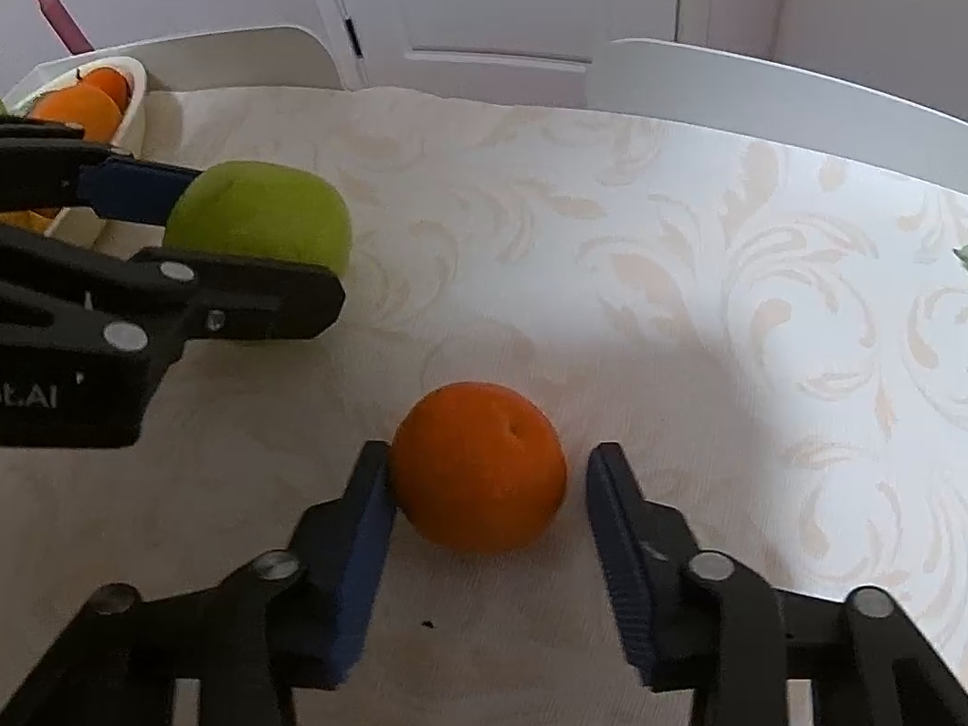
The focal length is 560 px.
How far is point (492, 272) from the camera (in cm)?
15.7
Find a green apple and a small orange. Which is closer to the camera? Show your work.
Green apple: at (239, 207), depth ≈ 12.2 cm
Small orange: at (478, 468), depth ≈ 10.0 cm
Comparison: 10.0 < 12.2
Closer: small orange
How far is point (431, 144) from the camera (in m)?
0.189
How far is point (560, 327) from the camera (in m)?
0.145
